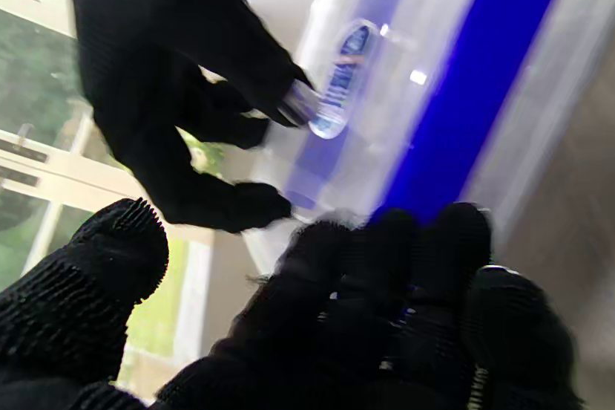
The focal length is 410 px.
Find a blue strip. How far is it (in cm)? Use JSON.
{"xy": [501, 9], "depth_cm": 11.9}
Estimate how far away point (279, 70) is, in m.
0.139
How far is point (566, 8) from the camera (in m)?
0.161
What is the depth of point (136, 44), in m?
0.143
